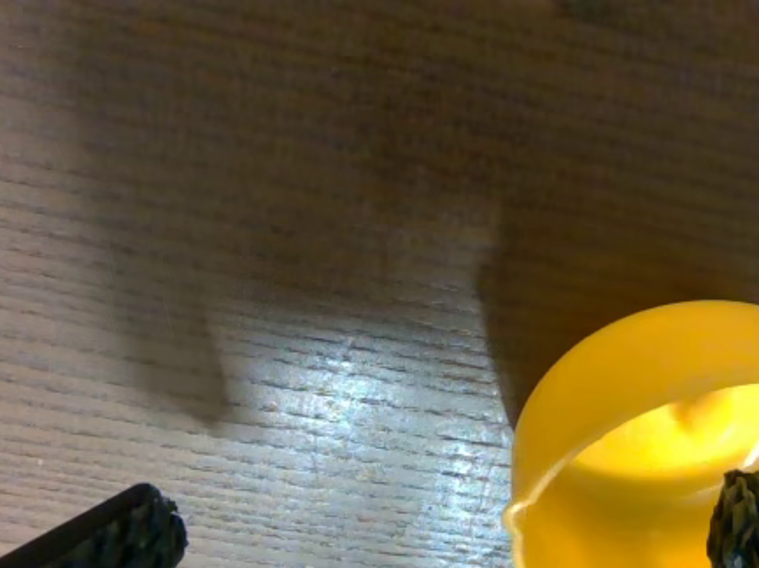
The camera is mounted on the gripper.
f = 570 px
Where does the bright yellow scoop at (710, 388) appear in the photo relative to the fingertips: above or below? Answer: above
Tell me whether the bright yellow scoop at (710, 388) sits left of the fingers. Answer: no
